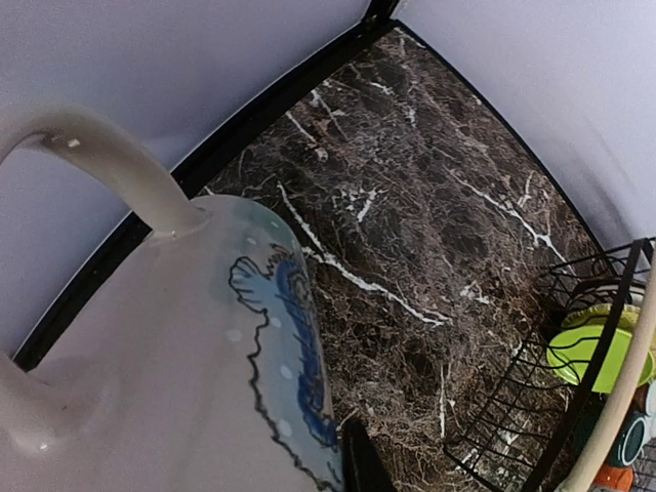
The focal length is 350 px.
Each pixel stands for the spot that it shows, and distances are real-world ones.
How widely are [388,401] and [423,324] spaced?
8.8 cm

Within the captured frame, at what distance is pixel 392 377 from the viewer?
0.337 metres

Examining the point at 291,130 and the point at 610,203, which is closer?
the point at 291,130

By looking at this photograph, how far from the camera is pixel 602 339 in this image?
22.9 cm

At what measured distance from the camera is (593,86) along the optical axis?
0.309 meters

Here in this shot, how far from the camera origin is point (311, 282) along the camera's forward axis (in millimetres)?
335

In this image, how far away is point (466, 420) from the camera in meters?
0.348

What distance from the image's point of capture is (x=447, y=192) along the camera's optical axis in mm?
387

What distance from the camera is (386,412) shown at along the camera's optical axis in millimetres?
330

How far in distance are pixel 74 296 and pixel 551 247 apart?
59.3 centimetres

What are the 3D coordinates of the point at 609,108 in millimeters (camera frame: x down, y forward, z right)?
(-174, 311, 363)

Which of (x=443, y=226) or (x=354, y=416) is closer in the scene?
(x=354, y=416)

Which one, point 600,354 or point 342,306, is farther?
point 342,306

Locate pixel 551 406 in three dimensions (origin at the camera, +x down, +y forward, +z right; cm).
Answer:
(22.2, 38.1, 32.4)

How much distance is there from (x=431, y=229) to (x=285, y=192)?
0.163 metres

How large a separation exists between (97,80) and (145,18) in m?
0.047

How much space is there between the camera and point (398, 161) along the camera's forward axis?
0.378 m

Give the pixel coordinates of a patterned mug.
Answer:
(155,359)
